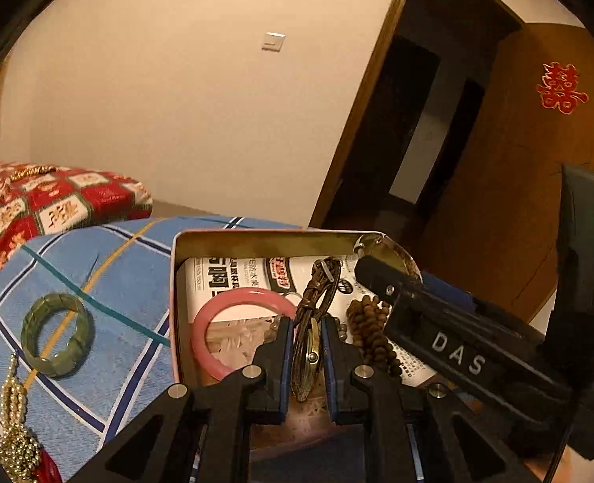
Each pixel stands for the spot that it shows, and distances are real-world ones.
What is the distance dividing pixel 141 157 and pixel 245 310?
132.6 centimetres

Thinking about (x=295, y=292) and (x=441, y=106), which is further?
(x=441, y=106)

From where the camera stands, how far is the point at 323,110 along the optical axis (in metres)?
1.001

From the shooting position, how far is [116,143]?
101.5 cm

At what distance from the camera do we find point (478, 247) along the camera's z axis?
957mm

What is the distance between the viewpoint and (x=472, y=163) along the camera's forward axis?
3.634 feet

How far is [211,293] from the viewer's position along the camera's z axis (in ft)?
0.568

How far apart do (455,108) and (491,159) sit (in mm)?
1879

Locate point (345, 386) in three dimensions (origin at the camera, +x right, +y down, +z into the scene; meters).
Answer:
(0.015, 0.045, 0.065)

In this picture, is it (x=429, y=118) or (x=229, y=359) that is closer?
(x=229, y=359)

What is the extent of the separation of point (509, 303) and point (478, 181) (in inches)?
27.44

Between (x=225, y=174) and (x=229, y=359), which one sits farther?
(x=225, y=174)

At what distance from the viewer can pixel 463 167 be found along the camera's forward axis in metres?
1.194

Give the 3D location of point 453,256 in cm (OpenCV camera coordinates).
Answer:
(86.5, 6.5, 115.4)

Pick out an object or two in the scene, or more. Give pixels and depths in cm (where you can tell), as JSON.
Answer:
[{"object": "pink bangle", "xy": [203, 323]}, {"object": "red patterned quilt", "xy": [57, 210]}, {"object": "gold bead necklace", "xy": [15, 424]}, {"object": "bronze watch", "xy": [312, 345]}, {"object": "green stone bracelet", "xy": [59, 337]}, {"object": "pink-rimmed tin box", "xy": [263, 237], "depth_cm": 19.6}]

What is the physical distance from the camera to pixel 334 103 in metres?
0.982

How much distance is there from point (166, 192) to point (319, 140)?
0.857 meters

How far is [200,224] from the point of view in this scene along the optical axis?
0.805 feet
